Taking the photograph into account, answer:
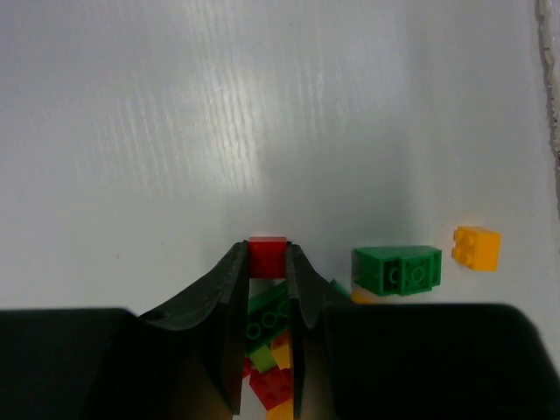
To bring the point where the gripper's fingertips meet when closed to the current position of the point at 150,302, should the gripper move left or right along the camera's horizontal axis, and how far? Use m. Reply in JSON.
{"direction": "left", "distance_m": 0.053}

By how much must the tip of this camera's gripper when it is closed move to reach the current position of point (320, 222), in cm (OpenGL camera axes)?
(2.3, 1.3, 0.0)

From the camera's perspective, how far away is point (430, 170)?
0.146m

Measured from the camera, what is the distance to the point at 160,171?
0.481ft

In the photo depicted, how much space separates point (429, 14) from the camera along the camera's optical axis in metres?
0.138

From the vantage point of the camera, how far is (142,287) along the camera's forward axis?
153mm

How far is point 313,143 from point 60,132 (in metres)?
0.107

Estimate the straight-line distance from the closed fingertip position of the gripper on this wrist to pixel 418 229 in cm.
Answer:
6.7

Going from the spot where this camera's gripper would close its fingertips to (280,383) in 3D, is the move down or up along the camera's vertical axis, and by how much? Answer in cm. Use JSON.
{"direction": "down", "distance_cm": 5.5}

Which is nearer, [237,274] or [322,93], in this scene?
[237,274]

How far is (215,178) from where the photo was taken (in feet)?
0.482

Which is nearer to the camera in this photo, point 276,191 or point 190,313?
point 190,313

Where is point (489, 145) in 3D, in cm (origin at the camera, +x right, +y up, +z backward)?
(8.8, 2.8, -14.5)

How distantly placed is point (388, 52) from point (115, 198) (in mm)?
131

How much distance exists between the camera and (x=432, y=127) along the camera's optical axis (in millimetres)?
144

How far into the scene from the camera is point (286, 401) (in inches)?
5.82

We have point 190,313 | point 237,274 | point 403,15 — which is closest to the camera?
point 190,313

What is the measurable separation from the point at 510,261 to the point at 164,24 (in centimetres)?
18.0

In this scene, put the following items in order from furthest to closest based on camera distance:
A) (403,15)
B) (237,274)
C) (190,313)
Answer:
1. (403,15)
2. (237,274)
3. (190,313)

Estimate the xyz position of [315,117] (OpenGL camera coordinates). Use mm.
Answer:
(13, 39, -143)

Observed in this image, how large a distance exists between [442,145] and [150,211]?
128mm

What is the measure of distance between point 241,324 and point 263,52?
0.107m

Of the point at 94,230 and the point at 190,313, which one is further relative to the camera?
the point at 94,230

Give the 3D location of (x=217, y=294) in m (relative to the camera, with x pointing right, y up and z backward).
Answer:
(-0.018, -0.023, -0.093)

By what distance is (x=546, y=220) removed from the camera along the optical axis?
149mm

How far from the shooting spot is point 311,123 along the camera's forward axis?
14.4cm

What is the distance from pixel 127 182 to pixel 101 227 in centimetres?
2.3
